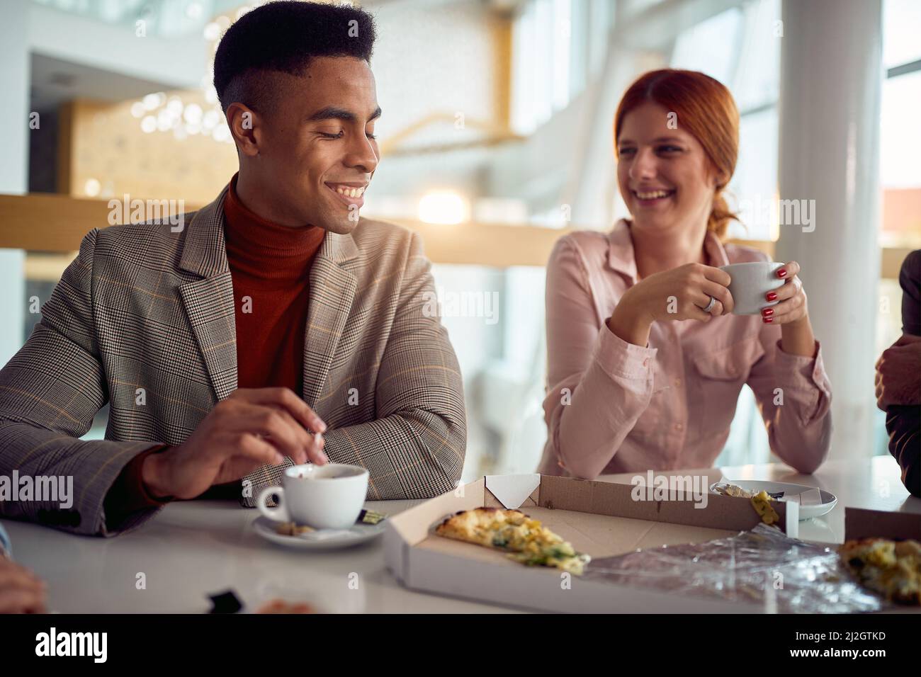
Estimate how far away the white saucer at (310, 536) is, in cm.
88.4
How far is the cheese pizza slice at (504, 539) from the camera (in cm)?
81.2
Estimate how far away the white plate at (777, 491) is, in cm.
122.6
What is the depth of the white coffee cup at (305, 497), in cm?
89.7
